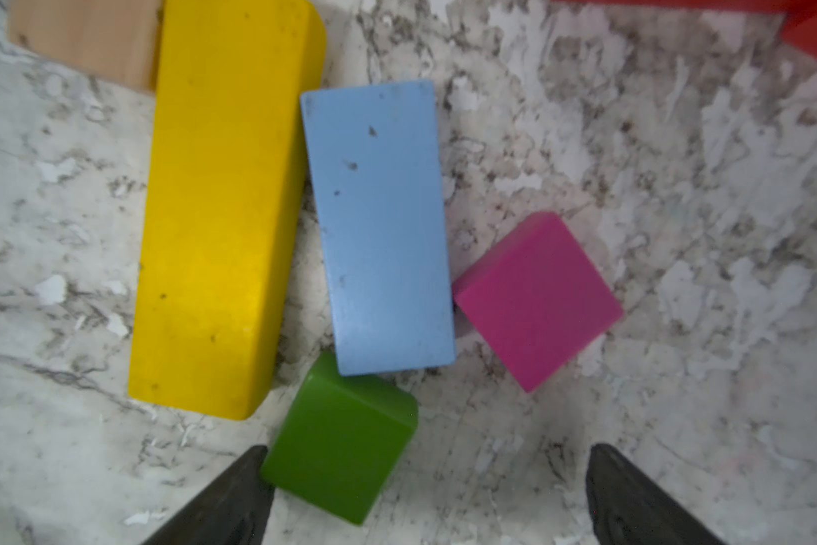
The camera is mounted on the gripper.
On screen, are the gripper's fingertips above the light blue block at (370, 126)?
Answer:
no
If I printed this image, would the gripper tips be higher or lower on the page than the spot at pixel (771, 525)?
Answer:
higher
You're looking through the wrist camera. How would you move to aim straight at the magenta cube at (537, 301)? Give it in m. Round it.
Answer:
right 0.03 / up 0.05
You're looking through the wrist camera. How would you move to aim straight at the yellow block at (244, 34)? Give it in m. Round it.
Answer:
left 0.04 / up 0.10
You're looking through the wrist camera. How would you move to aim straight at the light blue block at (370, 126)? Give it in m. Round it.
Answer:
left 0.01 / up 0.08
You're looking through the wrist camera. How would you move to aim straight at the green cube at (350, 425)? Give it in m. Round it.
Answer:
left 0.02 / up 0.02
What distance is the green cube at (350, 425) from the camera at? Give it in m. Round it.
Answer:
0.08
